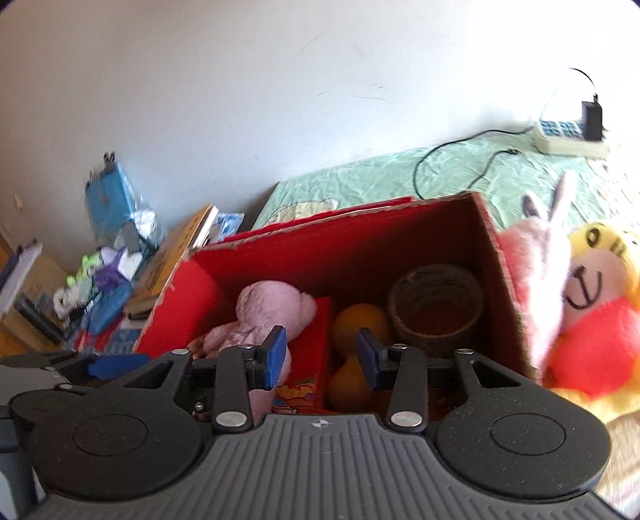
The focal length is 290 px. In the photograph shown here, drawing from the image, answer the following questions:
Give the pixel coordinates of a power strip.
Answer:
(567,135)

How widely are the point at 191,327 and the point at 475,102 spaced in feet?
1.956

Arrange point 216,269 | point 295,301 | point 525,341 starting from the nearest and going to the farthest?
point 525,341 → point 295,301 → point 216,269

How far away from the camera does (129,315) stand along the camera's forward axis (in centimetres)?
51.4

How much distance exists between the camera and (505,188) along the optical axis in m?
0.374

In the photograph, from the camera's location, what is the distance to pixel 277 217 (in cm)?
54.7

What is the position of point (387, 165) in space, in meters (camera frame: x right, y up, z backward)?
(0.124, 0.179, -0.540)

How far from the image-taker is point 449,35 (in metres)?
0.382

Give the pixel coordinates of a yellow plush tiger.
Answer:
(591, 312)

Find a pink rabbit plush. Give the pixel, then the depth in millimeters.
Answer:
(536,280), 162 millimeters

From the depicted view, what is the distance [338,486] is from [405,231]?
220mm

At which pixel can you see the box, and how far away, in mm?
[496,280], 162 mm

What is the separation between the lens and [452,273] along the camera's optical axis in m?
0.247

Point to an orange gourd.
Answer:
[351,338]

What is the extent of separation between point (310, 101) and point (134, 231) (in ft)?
1.716

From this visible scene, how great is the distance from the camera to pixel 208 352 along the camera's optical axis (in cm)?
24.3

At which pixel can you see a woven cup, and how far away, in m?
(435, 308), 0.271 m

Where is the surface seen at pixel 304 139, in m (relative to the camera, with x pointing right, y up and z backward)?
(-0.037, 0.250, -0.588)

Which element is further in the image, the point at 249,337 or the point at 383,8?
the point at 383,8

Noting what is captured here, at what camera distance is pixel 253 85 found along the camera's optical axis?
1.688 feet

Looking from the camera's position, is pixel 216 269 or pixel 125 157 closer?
pixel 216 269

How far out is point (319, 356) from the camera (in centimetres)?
25.2

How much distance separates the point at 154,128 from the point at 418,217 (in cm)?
68.4
